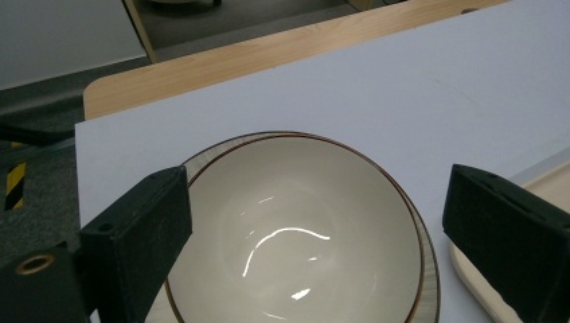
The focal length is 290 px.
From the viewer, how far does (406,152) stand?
0.825 ft

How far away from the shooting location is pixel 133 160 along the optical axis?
24.4cm

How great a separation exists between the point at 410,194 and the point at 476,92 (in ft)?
0.515

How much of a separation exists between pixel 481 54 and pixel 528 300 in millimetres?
359

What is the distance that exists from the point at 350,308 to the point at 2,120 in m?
1.546

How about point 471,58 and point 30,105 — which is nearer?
point 471,58

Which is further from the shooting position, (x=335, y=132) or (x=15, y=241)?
(x=15, y=241)

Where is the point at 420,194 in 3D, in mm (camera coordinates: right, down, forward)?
(105, 26, 227)

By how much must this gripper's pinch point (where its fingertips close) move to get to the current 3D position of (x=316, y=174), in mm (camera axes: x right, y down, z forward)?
(14, 2, 109)

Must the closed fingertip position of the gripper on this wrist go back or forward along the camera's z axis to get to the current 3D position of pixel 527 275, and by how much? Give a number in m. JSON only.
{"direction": "back", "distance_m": 0.047}

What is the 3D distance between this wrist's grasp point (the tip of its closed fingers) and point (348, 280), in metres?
0.103

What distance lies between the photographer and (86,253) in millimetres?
59

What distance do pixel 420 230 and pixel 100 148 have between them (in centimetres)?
25.9

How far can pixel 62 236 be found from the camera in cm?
86.9

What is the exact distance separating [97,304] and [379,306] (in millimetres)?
156

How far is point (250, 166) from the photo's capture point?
0.727 feet

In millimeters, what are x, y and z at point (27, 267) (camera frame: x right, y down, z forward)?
(-50, 20, 56)

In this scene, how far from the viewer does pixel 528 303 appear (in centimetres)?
6.7

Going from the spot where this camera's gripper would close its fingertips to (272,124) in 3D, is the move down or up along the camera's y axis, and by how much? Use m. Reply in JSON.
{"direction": "up", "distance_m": 0.042}

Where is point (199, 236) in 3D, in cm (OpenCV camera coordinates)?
(-5.9, 5.1, 20.0)

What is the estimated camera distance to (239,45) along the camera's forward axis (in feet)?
1.244

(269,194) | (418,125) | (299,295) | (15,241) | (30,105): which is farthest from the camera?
(30,105)

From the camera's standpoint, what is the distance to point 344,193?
0.215 metres

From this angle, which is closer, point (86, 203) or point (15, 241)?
point (86, 203)

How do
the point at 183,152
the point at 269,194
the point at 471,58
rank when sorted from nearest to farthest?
the point at 269,194, the point at 183,152, the point at 471,58

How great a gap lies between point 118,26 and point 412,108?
1.205m

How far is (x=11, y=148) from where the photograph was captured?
1064 mm
